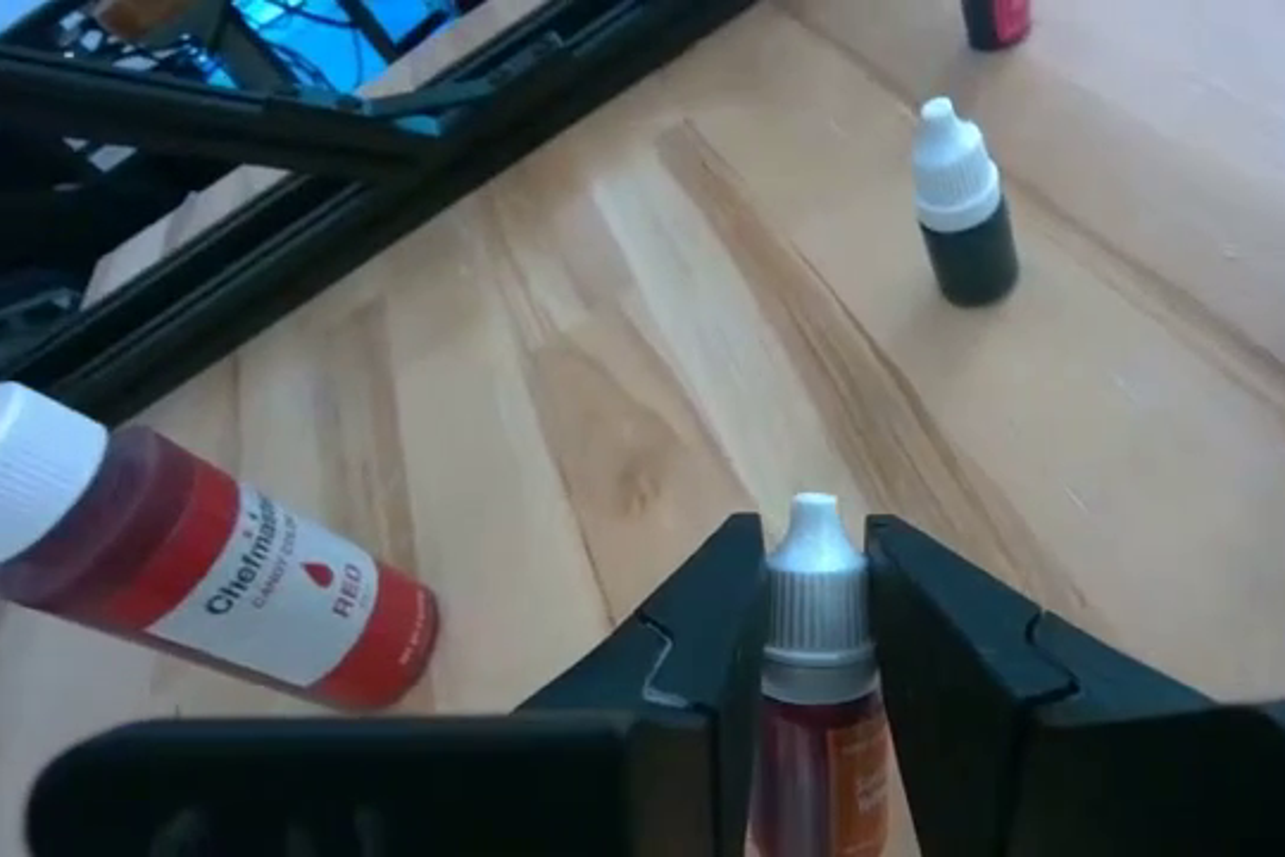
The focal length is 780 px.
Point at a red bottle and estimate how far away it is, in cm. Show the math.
Pixel: (148, 548)
Opposite edges: (169, 651), (228, 478)
Apparent size = √((228 − 169)² + (651 − 478)²) = 183 px
Real size ≈ 3.3 cm
Distance = focal length × real size / apparent size = 780 × 3.3 / 183 = 14.1 cm
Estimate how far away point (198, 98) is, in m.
0.254
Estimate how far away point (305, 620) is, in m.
0.158
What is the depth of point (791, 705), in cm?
10.0
